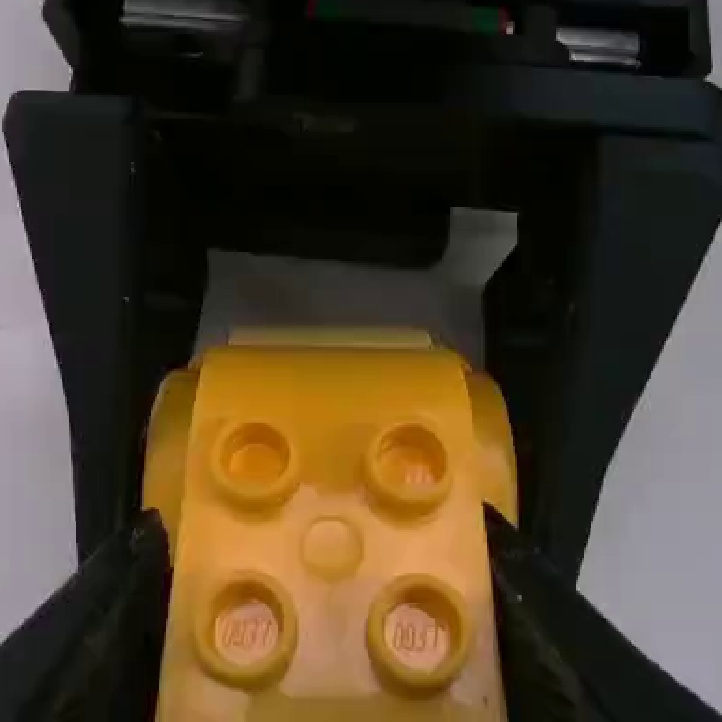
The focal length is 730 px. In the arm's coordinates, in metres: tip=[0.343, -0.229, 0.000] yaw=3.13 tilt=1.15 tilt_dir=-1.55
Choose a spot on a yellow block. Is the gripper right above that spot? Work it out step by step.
Yellow block: pixel (319, 474)
Going straight down, the gripper lands at: (312, 545)
Offset right in the image: about 0.002 m
Offset up in the image: about 0.002 m
Image right, in the arm's axes = (cos(yaw), sin(yaw)) = (cos(3.13), sin(3.13)) = (-1.000, 0.012)
Image up, in the arm's axes = (-sin(yaw), cos(yaw)) = (-0.012, -1.000)
Move = offset right * image right + offset up * image up = 0.002 * (-1.000, 0.012) + 0.002 * (-0.012, -1.000) = (-0.002, -0.002) m
New position = tip + move = (0.343, -0.229) + (-0.002, -0.002) = (0.341, -0.231) m
Distance to move = sqrt((-0.002)^2 + (-0.002)^2) = 0.003 m
Lined up (within 0.02 m)? 0.003 < 0.02, so yes
